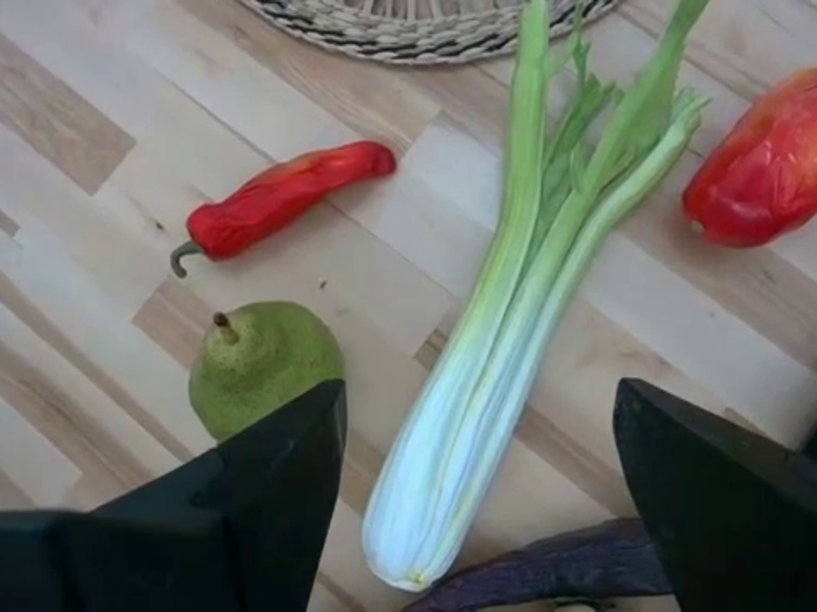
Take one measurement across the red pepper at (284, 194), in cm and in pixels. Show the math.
True size ≈ 14.5 cm
Opposite edges: (172, 254), (380, 144)
Size in pixels = √((380 − 172)² + (254 − 144)²) = 235 px
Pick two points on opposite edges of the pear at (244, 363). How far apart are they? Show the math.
True size ≈ 7.3 cm
Opposite edges: (189, 393), (322, 323)
Size in pixels = √((322 − 189)² + (393 − 323)²) = 150 px
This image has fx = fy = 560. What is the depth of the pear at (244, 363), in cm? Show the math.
Depth = focal length × true size ÷ size in pixels = 560 × 7.3 ÷ 150 = 27.3 cm
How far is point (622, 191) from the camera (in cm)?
30.2
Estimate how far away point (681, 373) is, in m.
0.31
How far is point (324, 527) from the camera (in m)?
0.09
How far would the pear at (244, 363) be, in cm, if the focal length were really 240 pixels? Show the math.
Depth = focal length × true size ÷ size in pixels = 240 × 7.3 ÷ 150 = 11.7 cm
